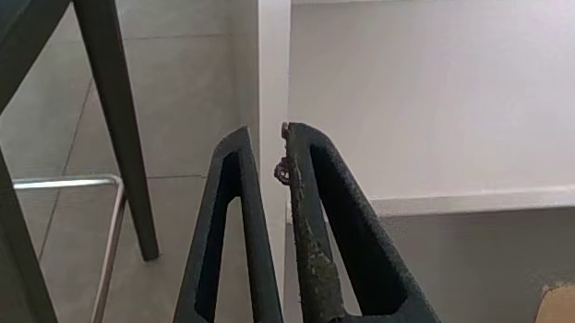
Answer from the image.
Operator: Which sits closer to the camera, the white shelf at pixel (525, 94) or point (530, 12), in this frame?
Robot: white shelf at pixel (525, 94)
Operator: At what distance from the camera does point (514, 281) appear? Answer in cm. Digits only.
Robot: 81.1
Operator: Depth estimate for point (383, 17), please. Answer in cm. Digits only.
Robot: 66.1
